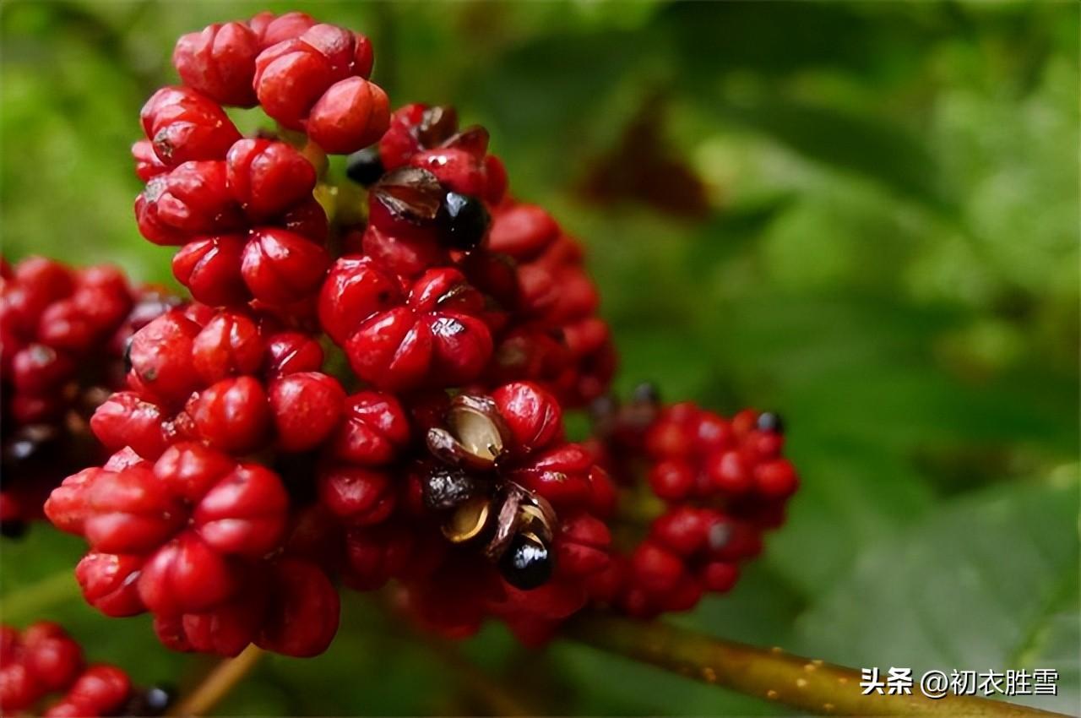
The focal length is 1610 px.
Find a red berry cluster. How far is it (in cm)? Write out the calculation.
Location: (397, 386)
Edges: (138, 170), (683, 608)
Size in pixels = √((683 − 138)² + (608 − 170)²) = 699 px
Physical size ≈ 5.2 cm
Depth = focal length × physical size ÷ size in pixels = 1610 × 5.2 ÷ 699 = 12.0 cm
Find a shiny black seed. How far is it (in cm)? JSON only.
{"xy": [448, 487], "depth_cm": 11.4}
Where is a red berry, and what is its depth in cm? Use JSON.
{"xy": [187, 203], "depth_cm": 11.7}
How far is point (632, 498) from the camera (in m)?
0.147
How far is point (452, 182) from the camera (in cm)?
12.4
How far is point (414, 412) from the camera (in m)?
0.120
